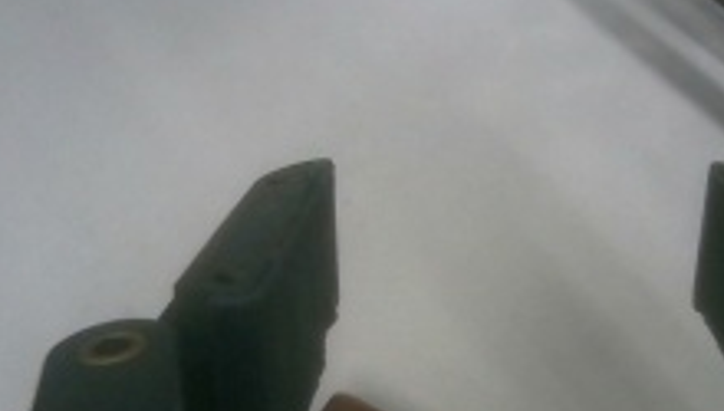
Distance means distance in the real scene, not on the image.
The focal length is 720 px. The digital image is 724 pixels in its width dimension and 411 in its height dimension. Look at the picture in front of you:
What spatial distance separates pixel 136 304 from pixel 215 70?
6.4 centimetres

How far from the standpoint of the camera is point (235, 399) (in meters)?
0.072

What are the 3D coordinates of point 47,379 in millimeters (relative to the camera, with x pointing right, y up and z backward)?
(-26, -15, -66)

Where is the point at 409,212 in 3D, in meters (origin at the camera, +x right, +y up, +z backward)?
(0.011, -0.001, -0.166)

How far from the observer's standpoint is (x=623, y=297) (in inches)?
5.70

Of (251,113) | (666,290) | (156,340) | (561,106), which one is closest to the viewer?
(156,340)

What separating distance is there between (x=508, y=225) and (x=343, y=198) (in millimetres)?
40

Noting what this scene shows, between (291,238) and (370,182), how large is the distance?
9.1 cm

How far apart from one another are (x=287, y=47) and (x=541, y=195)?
8.0 centimetres

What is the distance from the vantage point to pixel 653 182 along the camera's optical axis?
5.99 inches

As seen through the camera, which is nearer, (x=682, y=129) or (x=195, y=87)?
(x=682, y=129)

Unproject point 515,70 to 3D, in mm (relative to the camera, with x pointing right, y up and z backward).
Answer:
(38, 33, -172)

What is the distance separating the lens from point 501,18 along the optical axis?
17.9 centimetres

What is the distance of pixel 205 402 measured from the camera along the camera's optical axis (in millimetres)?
72

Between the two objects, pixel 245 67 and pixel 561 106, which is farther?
pixel 245 67

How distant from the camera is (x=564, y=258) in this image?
0.151 meters

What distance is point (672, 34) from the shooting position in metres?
0.165

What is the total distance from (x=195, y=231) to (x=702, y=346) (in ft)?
0.384

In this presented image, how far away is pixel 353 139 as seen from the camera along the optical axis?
17.7 cm

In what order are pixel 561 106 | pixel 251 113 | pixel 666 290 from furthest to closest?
pixel 251 113 > pixel 561 106 > pixel 666 290

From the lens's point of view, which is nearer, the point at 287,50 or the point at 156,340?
the point at 156,340

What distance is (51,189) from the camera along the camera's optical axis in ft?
0.640
